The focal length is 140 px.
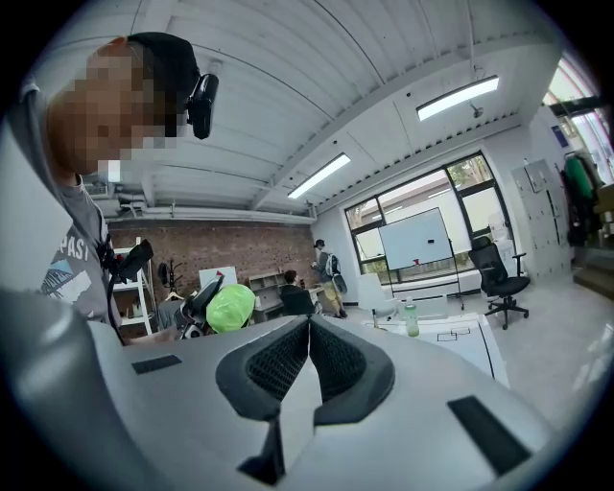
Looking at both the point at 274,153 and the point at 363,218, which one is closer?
the point at 274,153

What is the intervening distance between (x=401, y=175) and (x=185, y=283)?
4.453 m

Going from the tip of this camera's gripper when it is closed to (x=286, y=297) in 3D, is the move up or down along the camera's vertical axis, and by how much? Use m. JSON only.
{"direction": "down", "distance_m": 0.739}

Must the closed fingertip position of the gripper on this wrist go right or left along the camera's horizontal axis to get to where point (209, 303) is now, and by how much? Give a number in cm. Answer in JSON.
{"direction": "left", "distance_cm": 16.8}

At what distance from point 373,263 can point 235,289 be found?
3.689 m

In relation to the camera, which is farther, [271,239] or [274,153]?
[271,239]

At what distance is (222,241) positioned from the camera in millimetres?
2525

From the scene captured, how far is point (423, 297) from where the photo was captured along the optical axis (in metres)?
2.280

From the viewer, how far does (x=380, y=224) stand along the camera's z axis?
10.547 ft

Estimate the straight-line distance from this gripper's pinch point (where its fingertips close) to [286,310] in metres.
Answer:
2.291

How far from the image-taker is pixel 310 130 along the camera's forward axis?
151.8cm

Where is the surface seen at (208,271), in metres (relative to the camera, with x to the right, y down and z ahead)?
(-1.349, 0.353, 1.738)

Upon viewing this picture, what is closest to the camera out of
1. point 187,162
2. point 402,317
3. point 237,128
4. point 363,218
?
point 402,317

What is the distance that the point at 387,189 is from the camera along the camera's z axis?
2.984 metres

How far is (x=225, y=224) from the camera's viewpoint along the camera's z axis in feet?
8.690

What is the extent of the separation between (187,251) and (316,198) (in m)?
2.971

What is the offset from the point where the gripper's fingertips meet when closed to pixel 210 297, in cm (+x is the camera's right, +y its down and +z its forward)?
(-17.4, 4.3, 12.6)

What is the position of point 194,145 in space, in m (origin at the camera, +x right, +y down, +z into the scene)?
(-1.316, -1.171, 1.222)

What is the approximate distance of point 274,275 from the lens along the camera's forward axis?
121.53 inches

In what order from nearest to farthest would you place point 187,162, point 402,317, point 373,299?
point 373,299 → point 402,317 → point 187,162

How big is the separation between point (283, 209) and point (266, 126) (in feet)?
8.090

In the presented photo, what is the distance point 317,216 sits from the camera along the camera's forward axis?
4.191 metres

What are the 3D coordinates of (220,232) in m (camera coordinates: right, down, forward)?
(-1.681, -0.258, 2.535)

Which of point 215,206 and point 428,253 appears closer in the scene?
point 428,253

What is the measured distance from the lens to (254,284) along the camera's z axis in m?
2.719

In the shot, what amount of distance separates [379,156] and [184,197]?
11.668 ft

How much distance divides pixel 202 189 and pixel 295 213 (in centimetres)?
249.0
